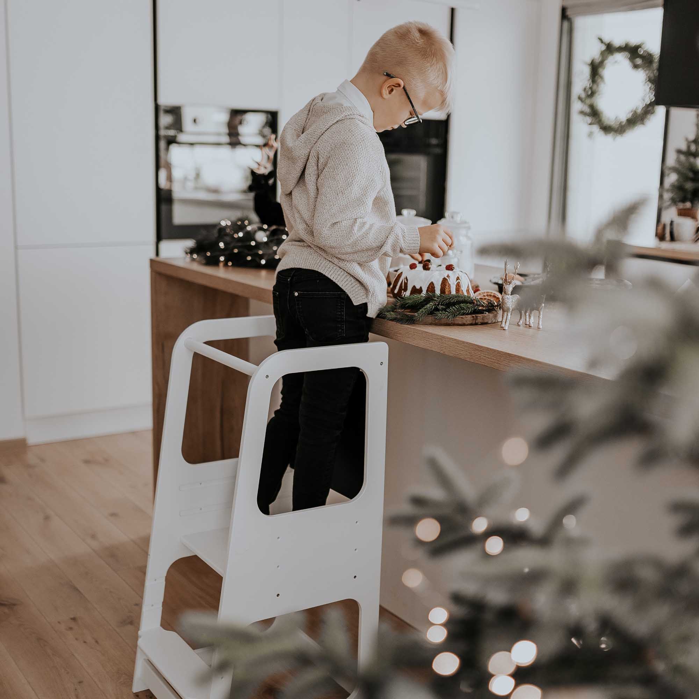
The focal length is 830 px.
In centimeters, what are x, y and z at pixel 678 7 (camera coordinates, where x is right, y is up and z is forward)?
(119, 124, 299)

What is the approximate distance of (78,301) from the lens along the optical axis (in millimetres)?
3529

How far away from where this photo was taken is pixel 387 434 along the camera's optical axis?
2195mm

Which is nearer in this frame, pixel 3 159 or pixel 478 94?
pixel 3 159

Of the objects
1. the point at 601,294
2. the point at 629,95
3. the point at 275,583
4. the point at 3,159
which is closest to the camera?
the point at 601,294

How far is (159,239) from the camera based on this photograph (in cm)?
367

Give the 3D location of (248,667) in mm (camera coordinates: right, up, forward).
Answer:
(-81, -254, 659)

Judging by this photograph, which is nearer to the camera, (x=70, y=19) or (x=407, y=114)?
(x=407, y=114)

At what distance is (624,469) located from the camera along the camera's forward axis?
5.09 ft

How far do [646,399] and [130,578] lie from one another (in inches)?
84.6

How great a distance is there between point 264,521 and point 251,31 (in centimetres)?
271

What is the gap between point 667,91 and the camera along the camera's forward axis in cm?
303

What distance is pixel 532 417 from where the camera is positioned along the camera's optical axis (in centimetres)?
171

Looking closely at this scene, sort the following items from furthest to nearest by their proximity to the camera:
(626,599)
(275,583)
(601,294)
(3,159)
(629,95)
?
(629,95), (3,159), (275,583), (626,599), (601,294)

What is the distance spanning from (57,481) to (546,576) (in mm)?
2812

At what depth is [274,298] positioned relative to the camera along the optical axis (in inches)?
75.3

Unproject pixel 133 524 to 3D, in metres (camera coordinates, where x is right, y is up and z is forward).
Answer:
(-0.73, -0.59, 2.78)

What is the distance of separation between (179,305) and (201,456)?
54 cm

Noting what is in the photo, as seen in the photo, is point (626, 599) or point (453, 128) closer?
point (626, 599)

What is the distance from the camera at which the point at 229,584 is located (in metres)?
1.59

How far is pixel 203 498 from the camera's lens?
1.97 metres

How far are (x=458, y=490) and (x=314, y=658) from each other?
22 centimetres

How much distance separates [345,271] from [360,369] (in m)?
0.25
